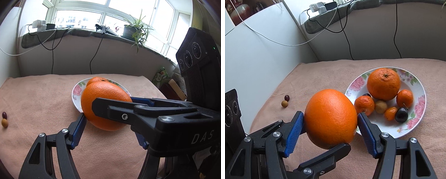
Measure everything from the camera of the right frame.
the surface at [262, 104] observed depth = 403 millimeters
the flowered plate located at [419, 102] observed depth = 151 millimeters
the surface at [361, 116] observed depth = 107 millimeters
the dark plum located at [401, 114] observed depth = 149 millimeters
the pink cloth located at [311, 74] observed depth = 421 millimeters
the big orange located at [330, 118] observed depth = 96 millimeters
